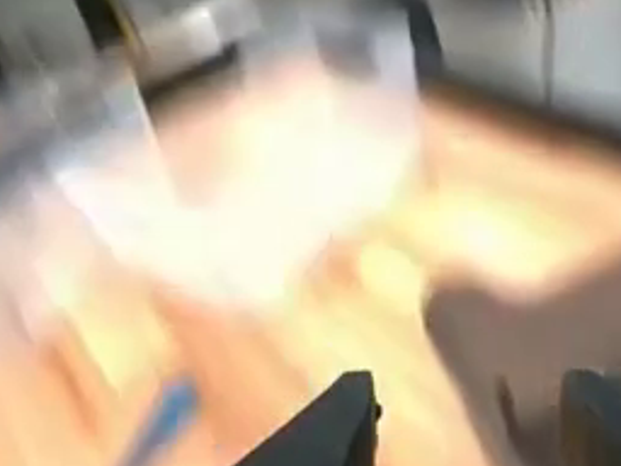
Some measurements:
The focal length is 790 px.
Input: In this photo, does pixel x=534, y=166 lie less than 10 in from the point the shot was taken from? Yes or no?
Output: No
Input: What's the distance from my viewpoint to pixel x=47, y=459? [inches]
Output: 15.5 in
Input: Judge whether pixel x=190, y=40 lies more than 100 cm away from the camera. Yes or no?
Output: No
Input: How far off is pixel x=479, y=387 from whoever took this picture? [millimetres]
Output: 293 mm
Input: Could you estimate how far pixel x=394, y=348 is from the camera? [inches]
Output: 15.0 in
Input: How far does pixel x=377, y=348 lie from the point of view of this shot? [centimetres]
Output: 38.4 cm
